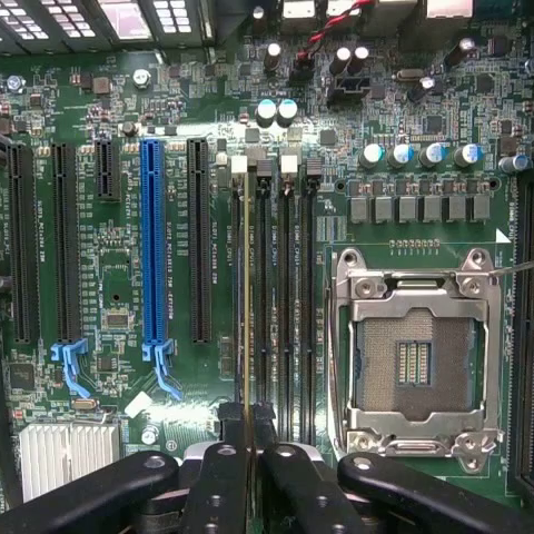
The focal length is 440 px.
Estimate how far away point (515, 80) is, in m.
0.188
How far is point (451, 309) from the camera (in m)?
0.190
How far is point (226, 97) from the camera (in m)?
0.195
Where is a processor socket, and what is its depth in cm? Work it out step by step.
Position in the image: (414, 377)
Edges: (414, 270), (416, 456)
Size in the image = sqrt((416 - 414)^2 + (456 - 270)^2) = 186 px
True size ≈ 8.3 cm
Distance = focal length * true size / size in the image = 440 * 8.3 / 186 = 19.6 cm
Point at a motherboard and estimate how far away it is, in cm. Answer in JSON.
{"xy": [241, 221], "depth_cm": 19.5}
